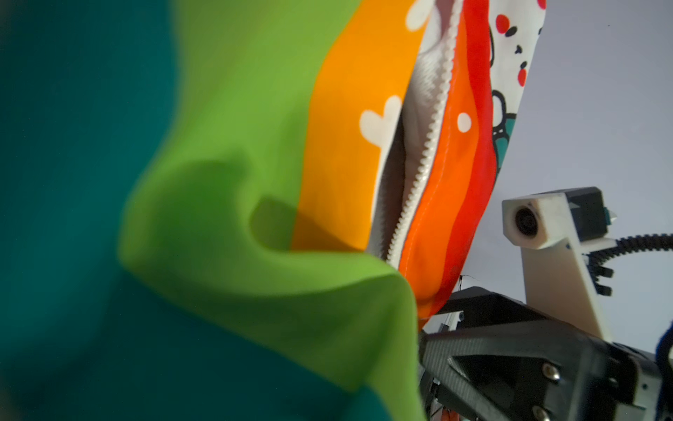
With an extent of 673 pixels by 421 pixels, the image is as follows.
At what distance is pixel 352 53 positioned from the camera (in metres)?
0.064

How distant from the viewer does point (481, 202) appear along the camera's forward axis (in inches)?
5.52

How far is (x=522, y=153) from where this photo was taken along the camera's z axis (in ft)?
1.762

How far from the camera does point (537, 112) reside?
52.0 cm

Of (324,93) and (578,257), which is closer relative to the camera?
(324,93)

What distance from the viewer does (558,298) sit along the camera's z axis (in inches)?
5.94

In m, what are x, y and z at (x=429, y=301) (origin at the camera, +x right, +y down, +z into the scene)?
(0.055, 0.055, 0.147)

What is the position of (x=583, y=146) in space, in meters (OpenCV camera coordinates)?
(0.501, -0.119, 0.487)

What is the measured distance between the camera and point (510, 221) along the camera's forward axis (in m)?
0.175

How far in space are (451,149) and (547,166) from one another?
0.573 metres

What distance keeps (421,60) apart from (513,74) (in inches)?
3.76

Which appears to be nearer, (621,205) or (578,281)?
(578,281)

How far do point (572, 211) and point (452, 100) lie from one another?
11.3cm

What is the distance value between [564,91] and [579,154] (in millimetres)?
129

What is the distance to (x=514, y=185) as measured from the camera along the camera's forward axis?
0.542 m

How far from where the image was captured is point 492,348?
123 mm

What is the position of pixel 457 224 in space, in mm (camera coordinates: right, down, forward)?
(67, 9, 136)

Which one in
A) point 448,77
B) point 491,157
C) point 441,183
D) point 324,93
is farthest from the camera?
point 491,157

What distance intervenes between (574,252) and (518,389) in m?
0.081

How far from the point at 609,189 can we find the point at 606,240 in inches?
19.35

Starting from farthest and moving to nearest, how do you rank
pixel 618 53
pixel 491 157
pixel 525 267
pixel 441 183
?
pixel 618 53 → pixel 525 267 → pixel 491 157 → pixel 441 183

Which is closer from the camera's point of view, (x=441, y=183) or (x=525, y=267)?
(x=441, y=183)

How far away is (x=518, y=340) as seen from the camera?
12.1cm
